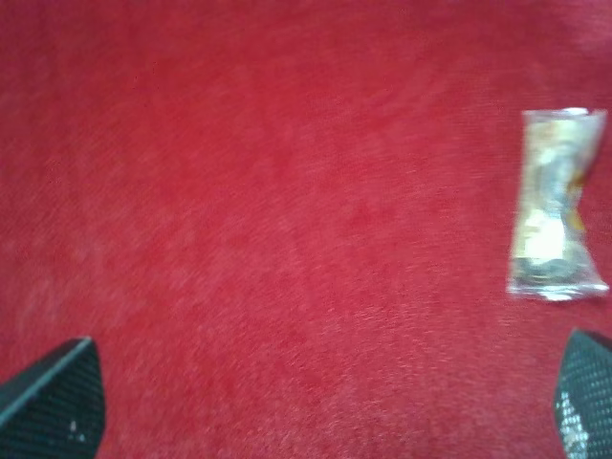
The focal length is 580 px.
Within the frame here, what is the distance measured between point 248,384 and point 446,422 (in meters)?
0.129

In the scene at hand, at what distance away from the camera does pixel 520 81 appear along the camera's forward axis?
0.434 meters

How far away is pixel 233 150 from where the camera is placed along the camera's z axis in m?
0.414

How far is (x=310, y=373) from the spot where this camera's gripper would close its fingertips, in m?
0.262

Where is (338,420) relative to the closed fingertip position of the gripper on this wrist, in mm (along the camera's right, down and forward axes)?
(14, 90, 248)

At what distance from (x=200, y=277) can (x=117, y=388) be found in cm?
8.7

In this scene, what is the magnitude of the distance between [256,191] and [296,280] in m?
0.069

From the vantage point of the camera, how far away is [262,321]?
0.386 meters

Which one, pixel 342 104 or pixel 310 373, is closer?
pixel 310 373

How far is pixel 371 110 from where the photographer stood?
1.394 ft

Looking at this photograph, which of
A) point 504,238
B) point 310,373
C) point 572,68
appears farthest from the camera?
point 572,68

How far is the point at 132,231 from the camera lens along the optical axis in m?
0.398

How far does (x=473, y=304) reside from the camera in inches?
15.46

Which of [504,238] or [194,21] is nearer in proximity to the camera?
[504,238]

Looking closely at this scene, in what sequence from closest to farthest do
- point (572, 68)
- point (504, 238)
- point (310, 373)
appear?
point (310, 373) < point (504, 238) < point (572, 68)

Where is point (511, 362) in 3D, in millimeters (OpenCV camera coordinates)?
(131, 85, 384)

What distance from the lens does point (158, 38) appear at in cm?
43.4

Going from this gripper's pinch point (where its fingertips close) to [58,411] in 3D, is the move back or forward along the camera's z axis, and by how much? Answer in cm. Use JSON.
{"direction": "back", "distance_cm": 1.8}

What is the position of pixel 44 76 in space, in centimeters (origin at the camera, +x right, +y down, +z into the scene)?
(-19.3, -11.4, 42.4)

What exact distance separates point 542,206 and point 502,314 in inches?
3.00

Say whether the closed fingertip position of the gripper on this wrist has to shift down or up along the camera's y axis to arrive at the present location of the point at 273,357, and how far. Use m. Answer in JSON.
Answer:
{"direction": "down", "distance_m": 0.051}

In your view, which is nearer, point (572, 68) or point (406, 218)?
point (406, 218)

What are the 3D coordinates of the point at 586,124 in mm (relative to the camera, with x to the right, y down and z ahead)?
(182, -72, 388)

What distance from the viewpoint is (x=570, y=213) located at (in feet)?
1.232

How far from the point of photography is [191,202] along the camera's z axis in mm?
404

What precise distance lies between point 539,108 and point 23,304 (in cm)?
38.5

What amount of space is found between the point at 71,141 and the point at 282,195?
6.07 inches
